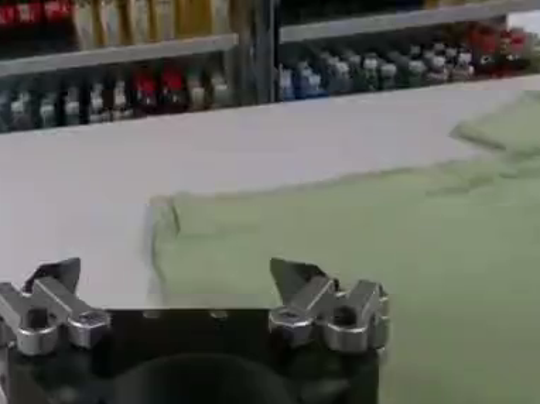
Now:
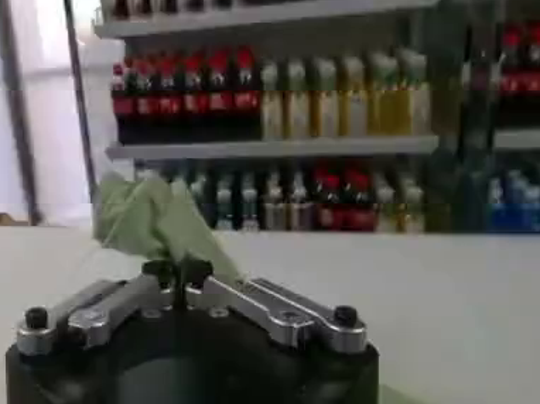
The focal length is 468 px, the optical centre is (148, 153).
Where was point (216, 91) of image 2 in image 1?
[24, 1]
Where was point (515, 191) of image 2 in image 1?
[302, 79]
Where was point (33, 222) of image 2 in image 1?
out of view
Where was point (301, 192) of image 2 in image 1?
[122, 100]
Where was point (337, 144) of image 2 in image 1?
[149, 49]
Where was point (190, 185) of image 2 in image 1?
[11, 104]
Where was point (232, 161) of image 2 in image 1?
[52, 75]
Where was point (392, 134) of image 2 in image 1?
[197, 35]
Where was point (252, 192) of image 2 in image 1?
[74, 105]
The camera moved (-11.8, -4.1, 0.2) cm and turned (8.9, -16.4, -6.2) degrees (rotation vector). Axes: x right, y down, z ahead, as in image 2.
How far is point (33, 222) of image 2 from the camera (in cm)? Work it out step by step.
Match in image 1: out of view, so can't triangulate
Depth: about 224.3 cm
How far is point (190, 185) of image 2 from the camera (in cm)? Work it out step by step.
Match in image 1: (11, 104)
Lens distortion: small
With the camera's turn undone = (11, 104) rotated by (-8.9, 16.4, 6.2) degrees = (151, 171)
Shift in x = 151 - 190 = -39 px
Pixels from centre = 151 - 148 = 3 px
Depth = (focal length * move right - pixels from centre * move ahead) / shift = (468 * (-11.8) - 3 * 0.2) / (-39) = (-5522.4 - 0.6) / (-39) = -5523 / (-39) = 141.6 cm
